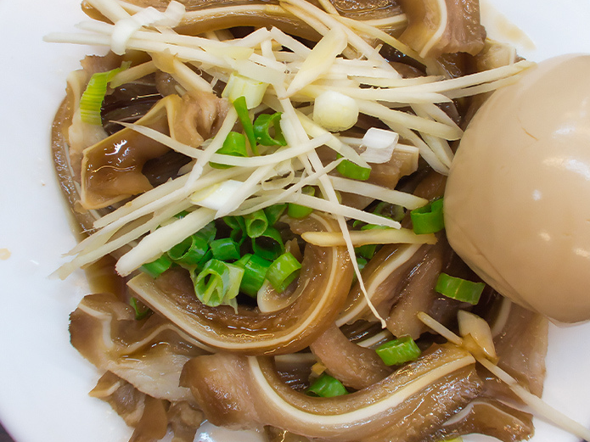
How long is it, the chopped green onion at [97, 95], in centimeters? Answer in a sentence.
Along its longest axis, the chopped green onion at [97, 95] measures 1.6 cm.

